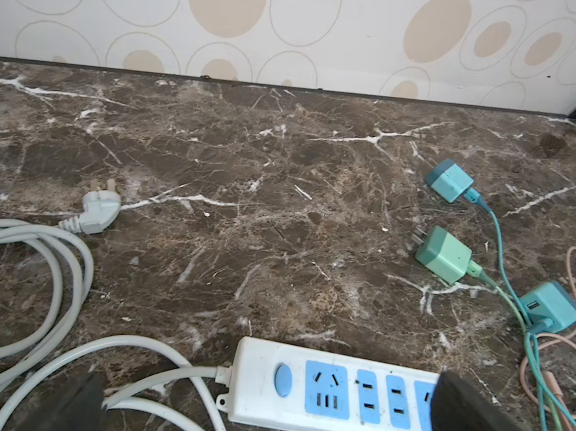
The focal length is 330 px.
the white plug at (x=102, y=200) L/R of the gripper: Left
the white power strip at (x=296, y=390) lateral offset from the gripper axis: Right by 0.026 m
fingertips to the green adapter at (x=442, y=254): 0.319 m
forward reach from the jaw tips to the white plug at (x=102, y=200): 0.211 m
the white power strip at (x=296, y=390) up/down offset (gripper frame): Down by 0.136 m
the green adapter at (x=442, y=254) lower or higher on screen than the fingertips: Higher
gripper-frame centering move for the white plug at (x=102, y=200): Left by 0.144 m, then down by 0.045 m
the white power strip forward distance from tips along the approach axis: 0.099 m
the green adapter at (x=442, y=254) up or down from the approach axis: Down
